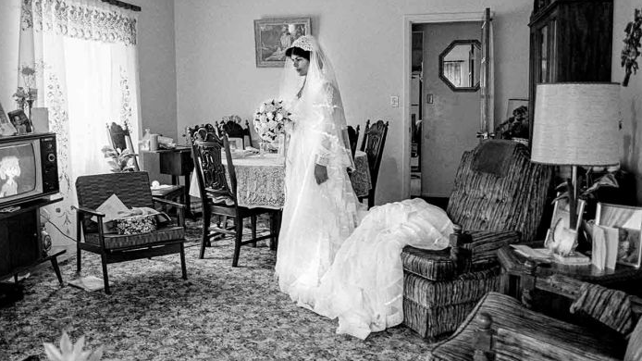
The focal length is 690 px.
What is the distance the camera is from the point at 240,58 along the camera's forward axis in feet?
25.9

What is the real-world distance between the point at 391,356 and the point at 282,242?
1.38 metres

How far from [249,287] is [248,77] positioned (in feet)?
12.3

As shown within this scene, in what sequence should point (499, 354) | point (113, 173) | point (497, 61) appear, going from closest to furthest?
point (499, 354) < point (113, 173) < point (497, 61)

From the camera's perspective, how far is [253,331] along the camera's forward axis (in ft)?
12.6

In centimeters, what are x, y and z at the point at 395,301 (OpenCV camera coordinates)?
(41, 67, 389)

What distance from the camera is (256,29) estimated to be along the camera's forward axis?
7.74 m

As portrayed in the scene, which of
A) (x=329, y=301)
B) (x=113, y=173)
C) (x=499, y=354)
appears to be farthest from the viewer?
(x=113, y=173)

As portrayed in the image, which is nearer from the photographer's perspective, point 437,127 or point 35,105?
point 35,105

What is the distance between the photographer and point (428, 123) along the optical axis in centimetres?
863

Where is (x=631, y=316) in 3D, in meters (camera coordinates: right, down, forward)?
(1.05, 0.46, 2.46)

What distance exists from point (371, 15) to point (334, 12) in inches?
16.2

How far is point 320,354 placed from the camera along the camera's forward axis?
11.5 ft

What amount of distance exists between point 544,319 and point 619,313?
0.93 ft

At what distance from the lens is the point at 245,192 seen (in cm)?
524

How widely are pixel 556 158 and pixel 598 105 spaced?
27cm

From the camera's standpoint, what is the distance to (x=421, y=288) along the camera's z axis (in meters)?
3.71

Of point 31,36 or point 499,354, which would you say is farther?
point 31,36

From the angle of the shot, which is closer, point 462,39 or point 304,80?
point 304,80

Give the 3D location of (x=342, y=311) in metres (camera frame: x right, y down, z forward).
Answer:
(0.12, 0.74, 3.94)

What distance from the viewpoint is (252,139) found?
7.91 m

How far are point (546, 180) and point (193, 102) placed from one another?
504 cm

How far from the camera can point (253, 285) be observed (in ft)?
15.6
